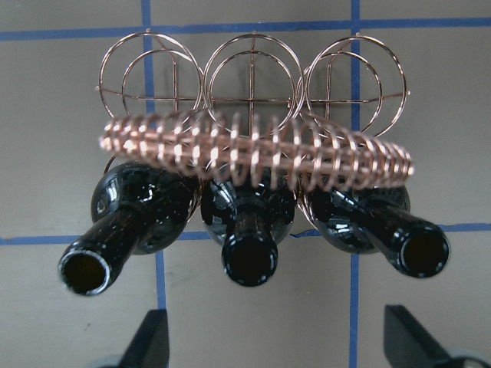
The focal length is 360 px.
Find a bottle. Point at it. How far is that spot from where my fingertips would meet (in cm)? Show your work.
Where the fingertips would meet: at (273, 312), depth ~ 16.0 cm
Bottle: at (150, 203), depth ~ 23.5 cm
Forward = object depth - fingertip depth = 23.5 - 16.0 = 7.5 cm
Right of the fingertips ~ -7.5 cm
Down from the fingertips ~ -4.5 cm
Distance = sqrt(forward**2 + right**2 + down**2) = sqrt(7.5**2 + (-7.5)**2 + (-4.5)**2) = 11.5 cm
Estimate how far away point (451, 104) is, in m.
0.414
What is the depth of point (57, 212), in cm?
42.8
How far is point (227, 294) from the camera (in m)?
0.441
